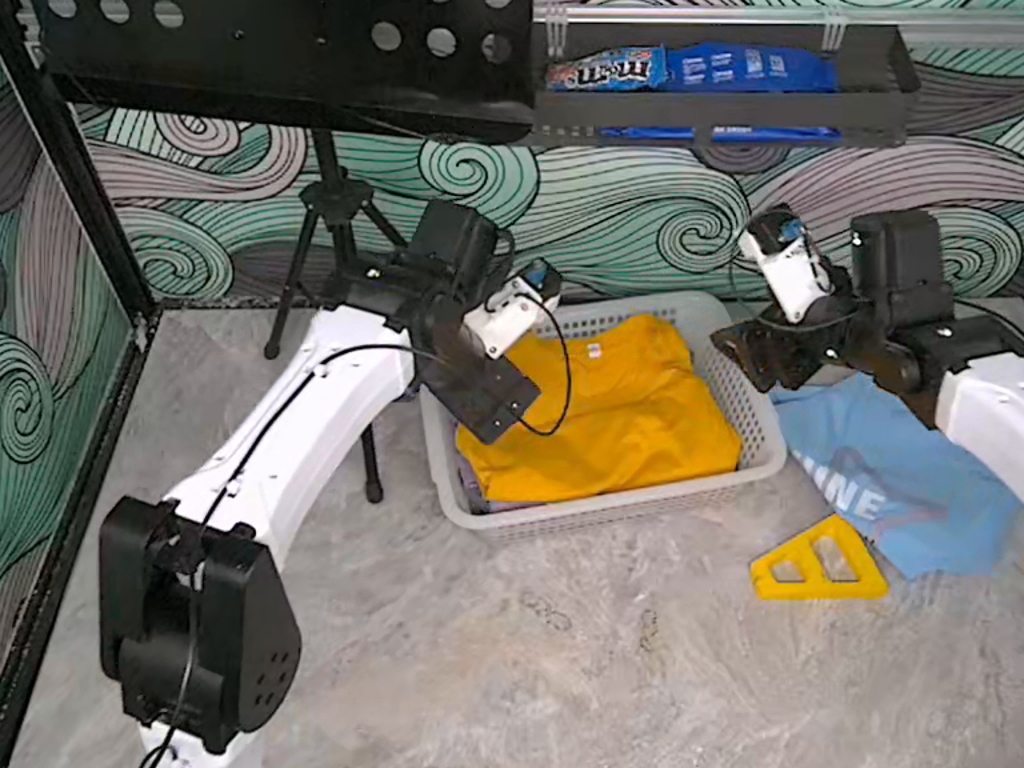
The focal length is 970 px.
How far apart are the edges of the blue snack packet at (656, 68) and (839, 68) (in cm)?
18.6
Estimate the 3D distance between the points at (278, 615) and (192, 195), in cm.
77.9
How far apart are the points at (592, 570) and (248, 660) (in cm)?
52.4
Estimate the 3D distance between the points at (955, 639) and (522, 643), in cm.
42.4
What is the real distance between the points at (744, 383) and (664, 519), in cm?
16.9
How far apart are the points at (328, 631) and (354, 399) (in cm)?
44.0
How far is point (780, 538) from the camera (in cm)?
101.0
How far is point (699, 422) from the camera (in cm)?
101.9
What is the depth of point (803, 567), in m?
0.988
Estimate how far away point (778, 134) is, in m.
0.911
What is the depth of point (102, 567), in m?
0.511
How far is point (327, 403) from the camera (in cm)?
57.7
